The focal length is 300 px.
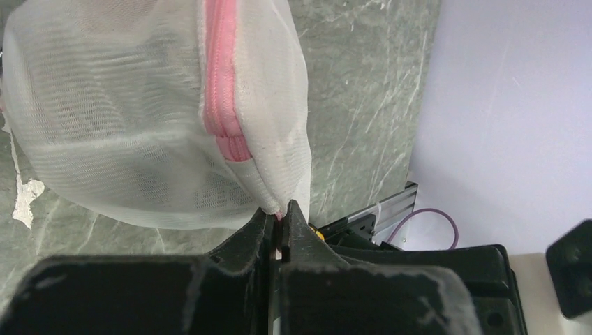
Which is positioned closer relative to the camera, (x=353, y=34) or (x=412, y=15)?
(x=353, y=34)

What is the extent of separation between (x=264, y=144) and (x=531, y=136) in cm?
58.6

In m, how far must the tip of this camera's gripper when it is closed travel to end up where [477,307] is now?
0.116

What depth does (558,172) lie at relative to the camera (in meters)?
0.503

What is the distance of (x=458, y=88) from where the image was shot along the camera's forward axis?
59.2 centimetres

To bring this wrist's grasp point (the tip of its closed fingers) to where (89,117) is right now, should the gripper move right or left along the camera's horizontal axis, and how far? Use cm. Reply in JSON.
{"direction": "left", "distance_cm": 8.1}

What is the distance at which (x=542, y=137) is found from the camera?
51.0 cm

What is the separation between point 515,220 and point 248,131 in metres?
0.628

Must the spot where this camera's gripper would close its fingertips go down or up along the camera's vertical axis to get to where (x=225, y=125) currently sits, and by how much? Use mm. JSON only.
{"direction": "up", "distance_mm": 33}

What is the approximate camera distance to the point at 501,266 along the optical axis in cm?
16.6

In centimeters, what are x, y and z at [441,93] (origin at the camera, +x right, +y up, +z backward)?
(30.1, 15.7, -61.6)

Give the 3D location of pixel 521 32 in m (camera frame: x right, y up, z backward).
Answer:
(0.386, 0.234, -0.508)

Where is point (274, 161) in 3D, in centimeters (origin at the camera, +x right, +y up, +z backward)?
(-0.9, 0.3, -12.7)

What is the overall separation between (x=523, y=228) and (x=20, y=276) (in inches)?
27.64

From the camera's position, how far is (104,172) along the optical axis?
13.0 centimetres

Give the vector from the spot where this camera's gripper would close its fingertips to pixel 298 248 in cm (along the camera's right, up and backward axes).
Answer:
(0.7, -0.5, 6.5)

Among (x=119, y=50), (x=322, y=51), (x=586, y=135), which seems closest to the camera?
(x=119, y=50)

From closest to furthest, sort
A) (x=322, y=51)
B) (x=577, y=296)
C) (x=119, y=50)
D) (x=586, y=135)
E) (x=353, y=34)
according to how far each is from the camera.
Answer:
(x=119, y=50) → (x=577, y=296) → (x=322, y=51) → (x=353, y=34) → (x=586, y=135)

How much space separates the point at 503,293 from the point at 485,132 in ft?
1.635

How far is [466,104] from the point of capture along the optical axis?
0.586 metres

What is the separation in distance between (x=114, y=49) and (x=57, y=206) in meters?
0.150

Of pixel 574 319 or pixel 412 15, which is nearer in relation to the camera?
pixel 574 319

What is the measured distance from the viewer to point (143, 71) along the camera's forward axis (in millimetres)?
119

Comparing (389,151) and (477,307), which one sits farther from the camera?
(389,151)

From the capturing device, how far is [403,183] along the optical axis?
62.9 cm

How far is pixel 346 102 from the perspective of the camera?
0.415 meters
